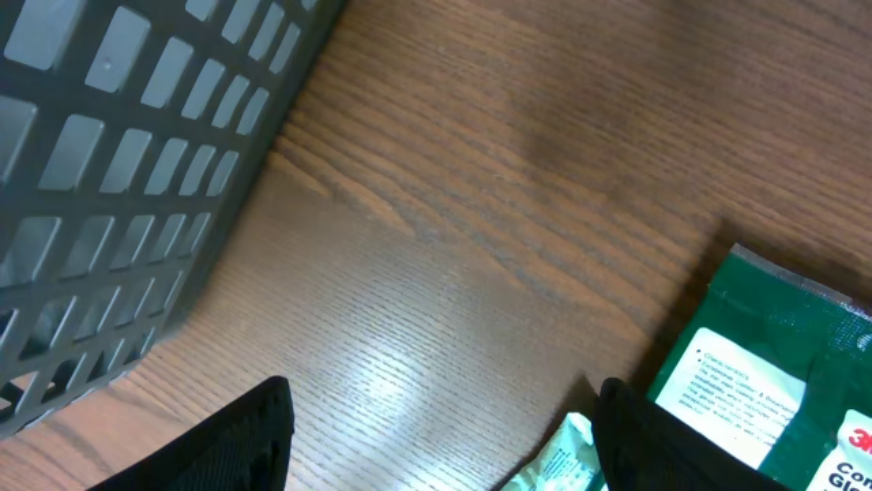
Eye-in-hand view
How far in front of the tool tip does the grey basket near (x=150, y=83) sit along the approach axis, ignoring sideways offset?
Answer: Around 9.4 centimeters forward.
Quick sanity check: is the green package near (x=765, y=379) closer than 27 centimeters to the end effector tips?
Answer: Yes
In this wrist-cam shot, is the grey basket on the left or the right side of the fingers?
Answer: For the grey basket, it's left.
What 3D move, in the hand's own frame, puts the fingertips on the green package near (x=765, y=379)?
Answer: The gripper should go 15.5 centimeters right, 7.6 centimeters down and 8.8 centimeters forward.
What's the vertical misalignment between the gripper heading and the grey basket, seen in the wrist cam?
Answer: Moving 5.5 centimeters up aligns it.
